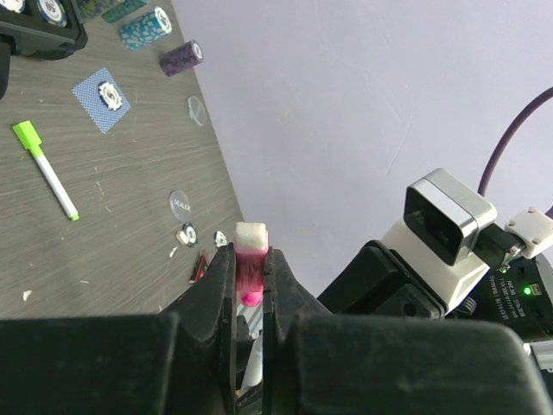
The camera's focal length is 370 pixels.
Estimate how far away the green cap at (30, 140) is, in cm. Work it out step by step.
True size ≈ 3.4 cm
Edges: (20, 123), (39, 155)
Apparent size = sqrt((39 - 20)^2 + (155 - 123)^2) = 37 px
Depth = focal length * true size / apparent size = 370 * 3.4 / 37 = 34.0 cm
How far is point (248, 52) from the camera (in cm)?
75.6
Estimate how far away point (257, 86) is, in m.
0.764
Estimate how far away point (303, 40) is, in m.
0.722
